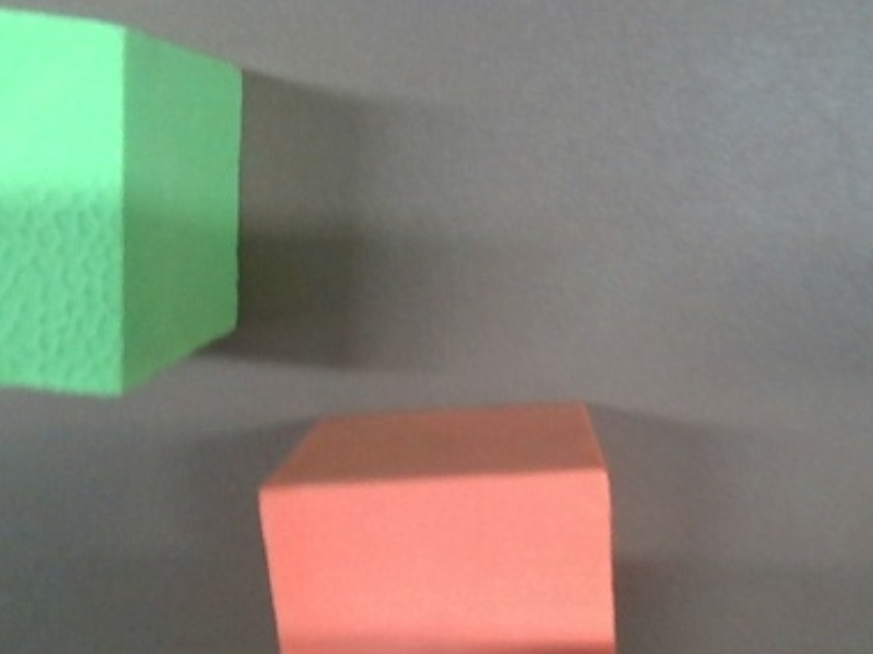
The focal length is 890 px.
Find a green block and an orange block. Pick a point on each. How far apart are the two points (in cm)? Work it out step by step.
Green block: pixel (31, 171), depth ≈ 14.4 cm
Orange block: pixel (441, 540), depth ≈ 15.4 cm
Offset in the image plane ≈ 9.0 cm
Depth offset = 15.4 − 14.4 = 1.0 cm
Distance = √(offset in the image plane² + depth offset²) = √(9.0² + 1.0²) = 9.1 cm
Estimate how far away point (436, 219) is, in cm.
20.4
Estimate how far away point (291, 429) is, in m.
0.21
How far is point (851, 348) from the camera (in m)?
0.21
